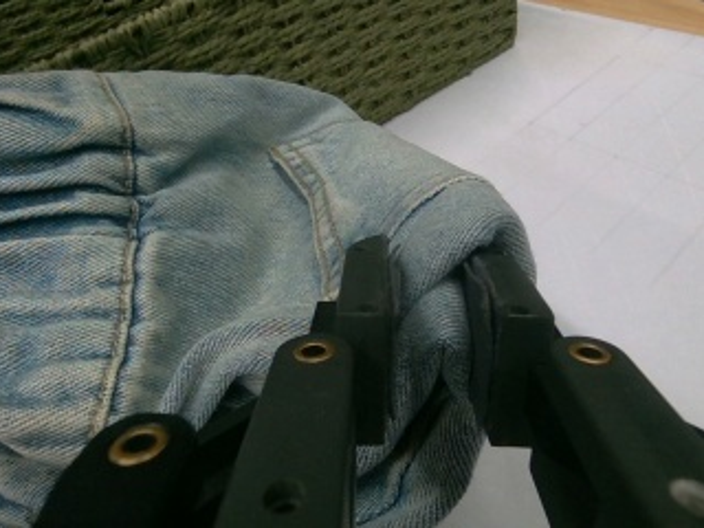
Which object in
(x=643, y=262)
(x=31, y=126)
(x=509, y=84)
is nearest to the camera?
(x=31, y=126)

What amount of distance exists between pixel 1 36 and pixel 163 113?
0.322 feet

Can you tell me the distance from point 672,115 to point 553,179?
3.63 inches

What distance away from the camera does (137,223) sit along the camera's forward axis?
0.143m

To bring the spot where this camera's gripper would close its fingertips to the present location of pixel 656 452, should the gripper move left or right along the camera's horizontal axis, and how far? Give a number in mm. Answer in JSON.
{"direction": "right", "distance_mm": 17}

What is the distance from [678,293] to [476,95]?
19.8 centimetres

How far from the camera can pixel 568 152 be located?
275mm

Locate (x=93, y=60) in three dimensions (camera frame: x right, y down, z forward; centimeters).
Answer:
(-11.2, -8.9, 21.5)

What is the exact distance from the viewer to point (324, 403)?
6.2 cm

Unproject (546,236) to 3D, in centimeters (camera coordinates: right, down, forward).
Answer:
(10.0, -1.4, 23.8)

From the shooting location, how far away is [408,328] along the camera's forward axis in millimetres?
97

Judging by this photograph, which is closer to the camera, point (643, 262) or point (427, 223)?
point (427, 223)

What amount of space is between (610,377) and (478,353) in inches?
1.00

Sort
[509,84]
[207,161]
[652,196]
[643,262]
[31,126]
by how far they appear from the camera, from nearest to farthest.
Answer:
[31,126]
[207,161]
[643,262]
[652,196]
[509,84]

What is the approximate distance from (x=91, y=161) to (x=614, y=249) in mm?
219

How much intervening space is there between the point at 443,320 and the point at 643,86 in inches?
11.81

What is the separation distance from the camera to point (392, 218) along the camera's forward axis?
11.6 centimetres

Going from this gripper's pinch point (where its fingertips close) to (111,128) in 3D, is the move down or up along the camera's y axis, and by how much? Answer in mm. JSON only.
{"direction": "up", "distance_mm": 46}

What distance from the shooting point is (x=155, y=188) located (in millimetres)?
151

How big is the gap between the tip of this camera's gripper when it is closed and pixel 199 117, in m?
0.098

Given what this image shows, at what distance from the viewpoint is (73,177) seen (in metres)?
0.140

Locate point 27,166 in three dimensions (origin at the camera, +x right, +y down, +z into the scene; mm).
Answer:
(-90, -27, 139)

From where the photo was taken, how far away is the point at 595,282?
0.213m

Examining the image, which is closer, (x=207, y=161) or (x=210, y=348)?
(x=210, y=348)

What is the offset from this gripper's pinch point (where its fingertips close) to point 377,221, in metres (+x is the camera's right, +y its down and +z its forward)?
(-0.010, -0.017, 0.010)

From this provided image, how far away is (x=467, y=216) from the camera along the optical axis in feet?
0.321

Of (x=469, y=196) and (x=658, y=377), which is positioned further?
(x=658, y=377)
